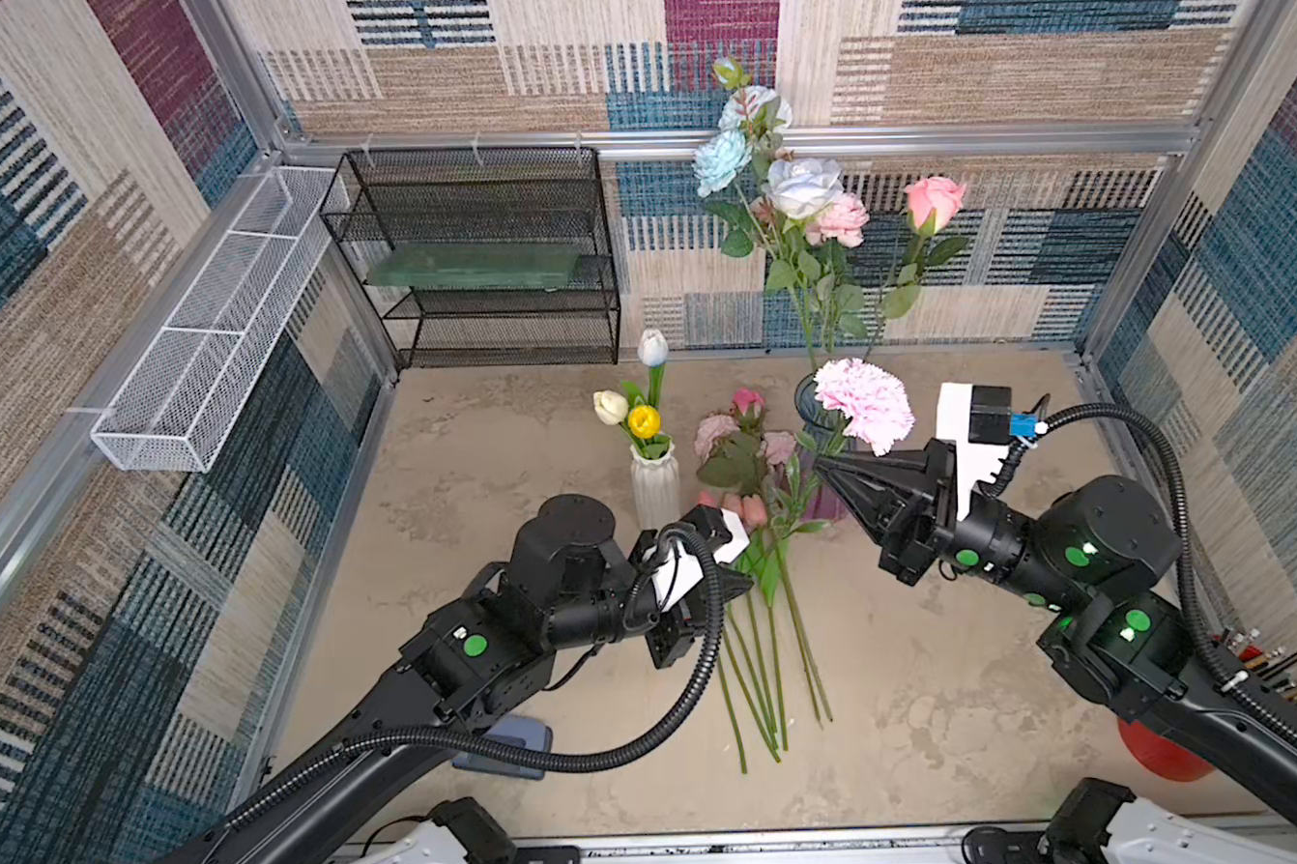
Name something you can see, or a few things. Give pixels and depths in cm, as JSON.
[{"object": "pale white tulip back", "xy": [653, 351], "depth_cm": 81.4}, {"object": "yellow tulip", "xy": [645, 421], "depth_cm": 73.7}, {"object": "black mesh shelf rack", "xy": [504, 255], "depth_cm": 108.7}, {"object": "green pad on shelf", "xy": [405, 265], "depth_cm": 100.1}]
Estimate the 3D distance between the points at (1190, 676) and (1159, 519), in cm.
11.0
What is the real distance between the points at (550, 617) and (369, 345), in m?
0.856
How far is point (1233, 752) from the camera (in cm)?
46.5
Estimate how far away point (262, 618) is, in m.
0.915
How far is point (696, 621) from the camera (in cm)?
58.2
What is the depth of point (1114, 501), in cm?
46.5
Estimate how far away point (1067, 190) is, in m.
1.054
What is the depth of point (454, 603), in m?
0.544
